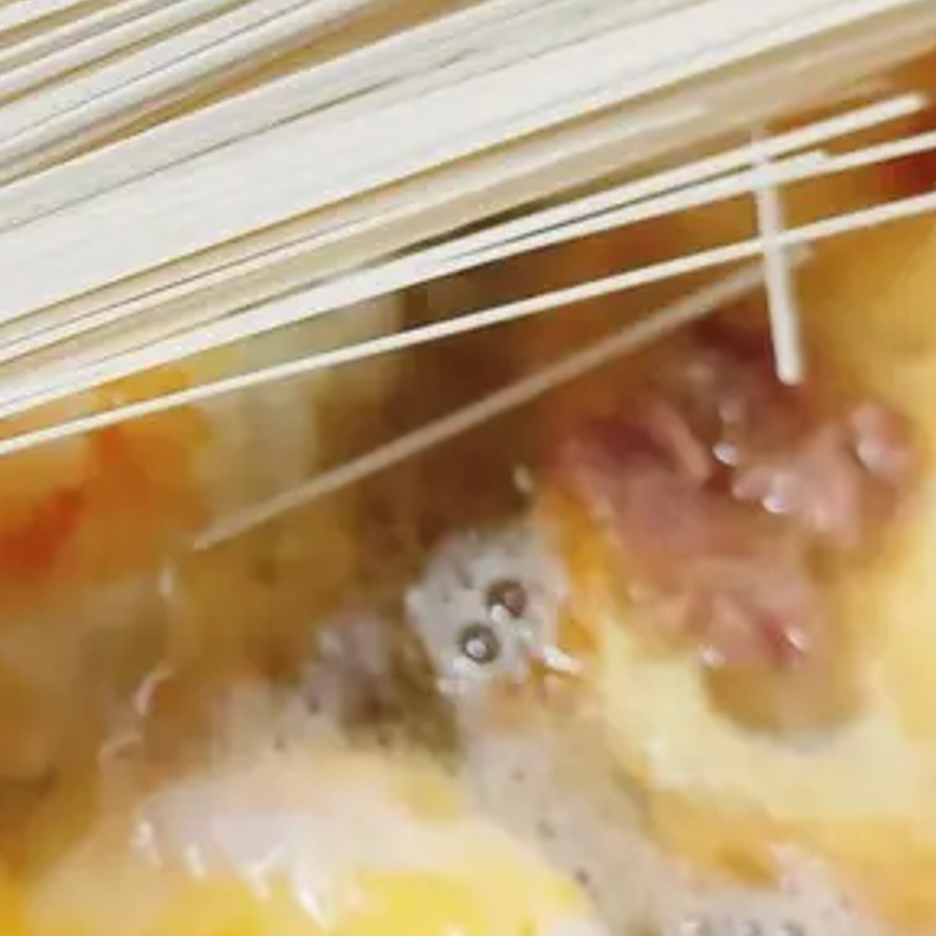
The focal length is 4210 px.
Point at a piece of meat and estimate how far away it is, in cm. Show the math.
Position in the image: (743, 513)
Edges: (678, 341), (821, 720)
Size in the image = sqrt((821 - 678)**2 + (720 - 341)**2) = 405 px
Real size ~ 3.3 cm
Distance = focal length * real size / size in the image = 4210 * 3.3 / 405 = 34.3 cm
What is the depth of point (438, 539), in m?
0.36
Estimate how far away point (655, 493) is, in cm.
34.8
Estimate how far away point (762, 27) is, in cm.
27.1
